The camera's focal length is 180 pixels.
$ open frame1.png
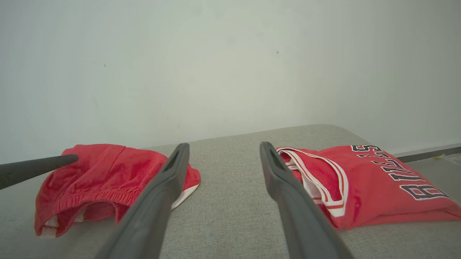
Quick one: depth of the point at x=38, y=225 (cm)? The distance between the lens and the point at x=38, y=225 is 22.4 centimetres.
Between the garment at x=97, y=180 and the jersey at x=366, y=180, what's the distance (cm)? The garment at x=97, y=180 and the jersey at x=366, y=180 sit about 37.4 centimetres from each other.
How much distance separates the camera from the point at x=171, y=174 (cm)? In camera coordinates, the point at x=171, y=174 has a depth of 8.3 centimetres.
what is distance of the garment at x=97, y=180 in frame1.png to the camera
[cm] The depth of the garment at x=97, y=180 in frame1.png is 23.7 centimetres.
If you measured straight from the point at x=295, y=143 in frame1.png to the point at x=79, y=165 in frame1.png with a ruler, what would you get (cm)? The distance of the point at x=295, y=143 in frame1.png from the point at x=79, y=165 in frame1.png is about 41.1 centimetres.
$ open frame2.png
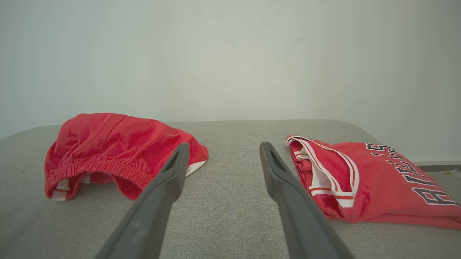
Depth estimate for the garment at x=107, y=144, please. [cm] Seen from the camera, the garment at x=107, y=144 lies at a depth of 23.9 centimetres.
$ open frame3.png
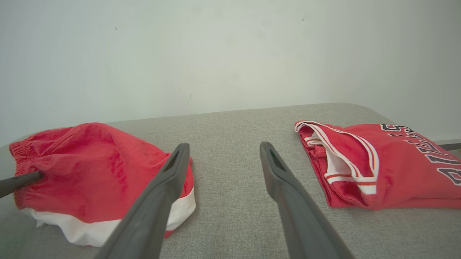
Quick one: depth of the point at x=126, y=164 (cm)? In camera coordinates, the point at x=126, y=164 has a depth of 22.6 centimetres.
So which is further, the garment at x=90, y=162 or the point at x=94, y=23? In terms of distance to the camera, between the garment at x=90, y=162 and the point at x=94, y=23 the larger belongs to the point at x=94, y=23.
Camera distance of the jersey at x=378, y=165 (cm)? The jersey at x=378, y=165 is at a depth of 20.1 centimetres.
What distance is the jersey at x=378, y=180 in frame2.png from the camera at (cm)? The depth of the jersey at x=378, y=180 in frame2.png is 22.7 centimetres.
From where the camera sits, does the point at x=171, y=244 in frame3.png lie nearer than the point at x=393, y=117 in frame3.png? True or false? true
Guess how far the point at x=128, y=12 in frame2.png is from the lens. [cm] In camera coordinates, the point at x=128, y=12 in frame2.png has a depth of 53.0 centimetres.
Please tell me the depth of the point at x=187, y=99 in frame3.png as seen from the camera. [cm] From the lens, the point at x=187, y=99 in frame3.png is about 64.2 centimetres away.
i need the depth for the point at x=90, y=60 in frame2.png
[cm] The camera sees the point at x=90, y=60 in frame2.png at a depth of 60.1 centimetres.
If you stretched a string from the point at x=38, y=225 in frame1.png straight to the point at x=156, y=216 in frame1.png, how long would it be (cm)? The real-world distance between the point at x=38, y=225 in frame1.png and the point at x=156, y=216 in frame1.png is approximately 29.6 centimetres.
